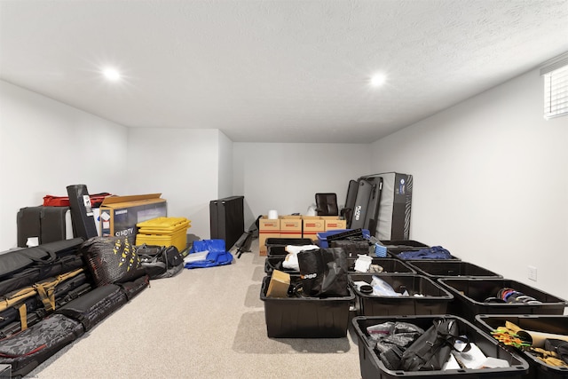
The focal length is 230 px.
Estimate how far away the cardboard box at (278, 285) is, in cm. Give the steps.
Edge pixels: (281, 271), (276, 297)
Actual size ≈ 22.8 cm
Size in the image = √((281 − 276)² + (297 − 271)²) = 26 px
Depth = focal length × actual size ÷ size in the image = 230 × 22.8 ÷ 26 = 201.7 cm
